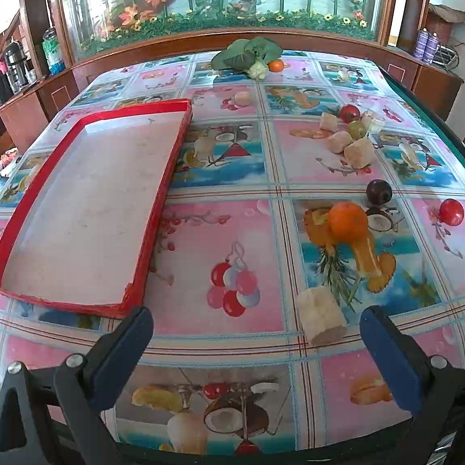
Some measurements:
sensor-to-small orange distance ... 43 cm
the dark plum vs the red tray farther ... the dark plum
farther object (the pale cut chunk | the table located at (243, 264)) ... the table
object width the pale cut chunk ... 3 cm
